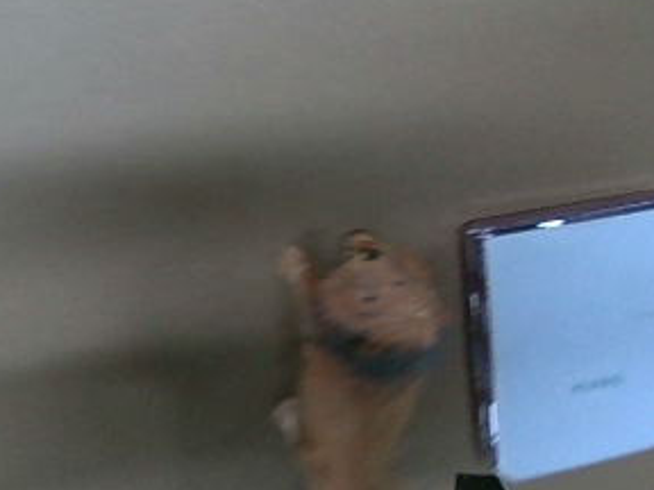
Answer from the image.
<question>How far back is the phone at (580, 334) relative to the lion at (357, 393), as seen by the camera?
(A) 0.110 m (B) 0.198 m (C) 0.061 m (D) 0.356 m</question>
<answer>(C)</answer>
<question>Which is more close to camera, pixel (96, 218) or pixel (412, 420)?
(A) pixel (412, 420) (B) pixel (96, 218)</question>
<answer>(B)</answer>
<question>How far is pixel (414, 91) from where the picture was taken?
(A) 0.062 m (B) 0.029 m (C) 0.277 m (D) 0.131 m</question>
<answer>(C)</answer>
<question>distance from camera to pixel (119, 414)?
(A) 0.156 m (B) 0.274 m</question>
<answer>(B)</answer>
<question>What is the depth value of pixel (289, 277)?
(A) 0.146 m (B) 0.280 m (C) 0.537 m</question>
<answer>(B)</answer>
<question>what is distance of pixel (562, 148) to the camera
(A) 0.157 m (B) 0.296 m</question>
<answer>(B)</answer>
